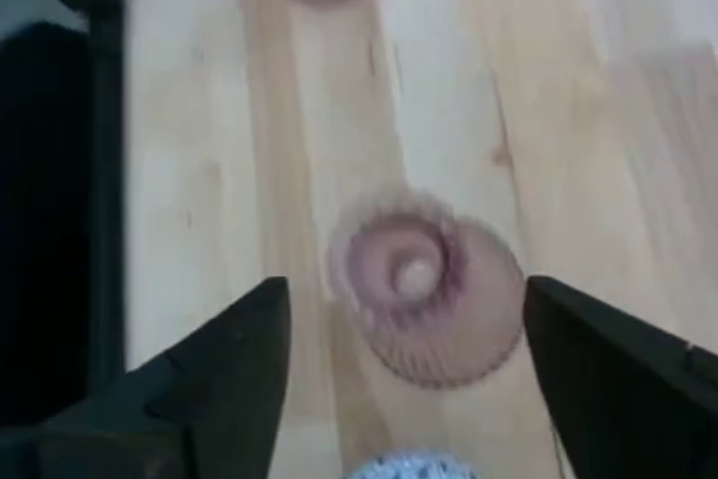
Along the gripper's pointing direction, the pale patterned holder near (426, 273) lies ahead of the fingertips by 4 inches.
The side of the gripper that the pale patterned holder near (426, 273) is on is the right.
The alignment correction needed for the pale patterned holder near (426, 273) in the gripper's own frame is 1 inch to the right and 2 inches down.
